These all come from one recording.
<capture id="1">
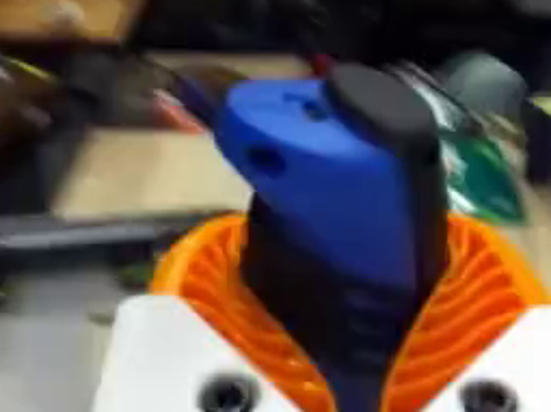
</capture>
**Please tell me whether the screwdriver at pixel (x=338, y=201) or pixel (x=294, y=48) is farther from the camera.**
pixel (x=294, y=48)

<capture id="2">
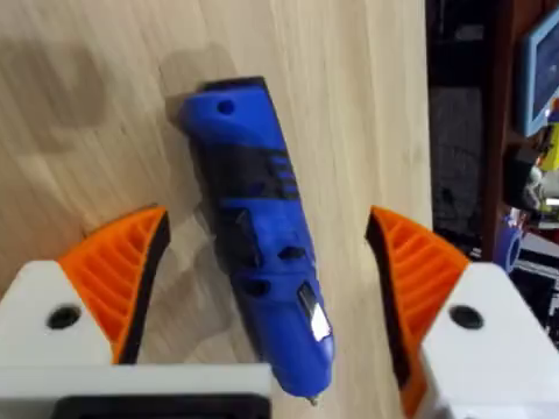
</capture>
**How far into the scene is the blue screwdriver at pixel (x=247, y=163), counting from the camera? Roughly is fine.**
7 inches

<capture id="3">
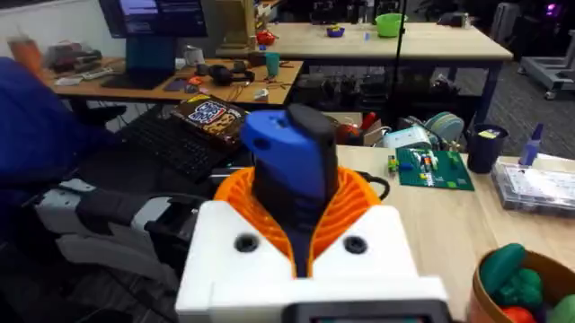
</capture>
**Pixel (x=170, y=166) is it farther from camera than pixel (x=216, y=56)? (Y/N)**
N

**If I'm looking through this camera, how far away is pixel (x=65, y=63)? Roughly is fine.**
79 inches

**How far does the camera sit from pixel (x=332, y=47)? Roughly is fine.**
89 inches

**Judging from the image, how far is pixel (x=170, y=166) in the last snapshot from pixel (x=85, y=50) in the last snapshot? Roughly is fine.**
68 inches

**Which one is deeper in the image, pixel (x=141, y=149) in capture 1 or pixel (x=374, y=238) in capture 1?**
pixel (x=141, y=149) in capture 1

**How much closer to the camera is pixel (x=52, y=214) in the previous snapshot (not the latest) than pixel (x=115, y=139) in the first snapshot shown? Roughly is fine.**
31 inches

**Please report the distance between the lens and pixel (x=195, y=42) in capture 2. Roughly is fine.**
8 inches

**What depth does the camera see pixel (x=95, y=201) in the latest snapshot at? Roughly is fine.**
17 inches

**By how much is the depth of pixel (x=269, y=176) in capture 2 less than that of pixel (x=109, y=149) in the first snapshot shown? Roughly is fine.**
29 inches

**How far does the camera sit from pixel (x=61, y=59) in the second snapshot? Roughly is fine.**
6 inches

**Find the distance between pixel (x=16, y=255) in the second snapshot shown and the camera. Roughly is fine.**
6 inches

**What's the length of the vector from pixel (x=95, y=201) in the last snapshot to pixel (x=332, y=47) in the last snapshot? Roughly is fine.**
81 inches

